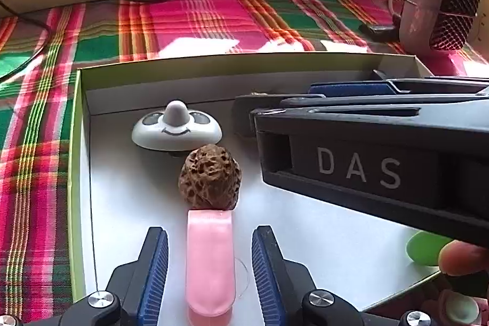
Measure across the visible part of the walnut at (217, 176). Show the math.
Actual span ≈ 2.8 cm
Opposite edges: (179, 176), (241, 177)
Span in pixels = sqrt((241 - 179)^2 + (177 - 176)^2) = 62 px
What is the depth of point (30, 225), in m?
0.14
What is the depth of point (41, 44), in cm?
24.8
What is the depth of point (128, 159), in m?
0.17
